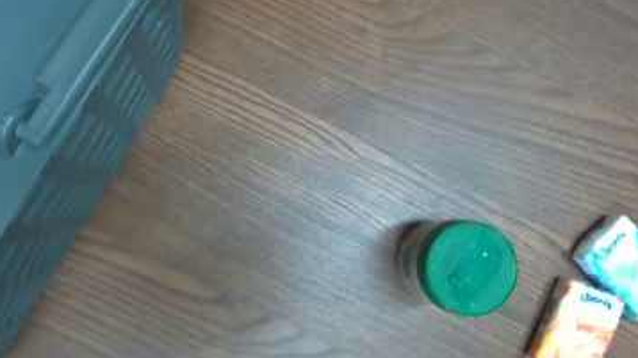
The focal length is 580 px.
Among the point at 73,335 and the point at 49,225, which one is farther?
the point at 73,335

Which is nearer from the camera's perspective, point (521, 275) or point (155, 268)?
point (155, 268)

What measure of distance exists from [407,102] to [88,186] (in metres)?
0.26

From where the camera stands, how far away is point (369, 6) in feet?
1.63

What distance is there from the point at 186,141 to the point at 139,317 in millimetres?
145

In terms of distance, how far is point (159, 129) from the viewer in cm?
46.9

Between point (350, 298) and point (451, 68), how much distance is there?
0.21 m

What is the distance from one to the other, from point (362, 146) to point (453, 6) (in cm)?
14.9

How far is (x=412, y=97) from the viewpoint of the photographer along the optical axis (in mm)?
493

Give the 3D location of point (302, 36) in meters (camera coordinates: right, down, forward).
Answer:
(-0.015, -0.121, 0.488)

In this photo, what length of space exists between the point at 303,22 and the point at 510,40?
18.1 centimetres

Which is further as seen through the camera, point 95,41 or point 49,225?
point 49,225

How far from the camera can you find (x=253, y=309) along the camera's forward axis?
46.5 cm

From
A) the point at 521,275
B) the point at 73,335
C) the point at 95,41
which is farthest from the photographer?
the point at 521,275

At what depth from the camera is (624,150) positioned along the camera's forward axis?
1.670ft

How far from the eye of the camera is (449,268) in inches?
15.63

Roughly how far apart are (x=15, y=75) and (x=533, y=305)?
1.526 ft

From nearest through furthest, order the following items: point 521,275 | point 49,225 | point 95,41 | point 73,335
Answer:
point 95,41 → point 49,225 → point 73,335 → point 521,275

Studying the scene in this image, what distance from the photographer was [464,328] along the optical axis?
48.1 cm

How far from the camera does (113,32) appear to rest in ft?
0.73

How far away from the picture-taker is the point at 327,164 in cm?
48.0

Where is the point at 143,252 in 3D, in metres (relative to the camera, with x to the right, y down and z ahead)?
(-0.140, 0.058, 0.459)

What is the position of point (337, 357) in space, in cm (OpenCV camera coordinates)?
(1.4, 14.3, 46.8)
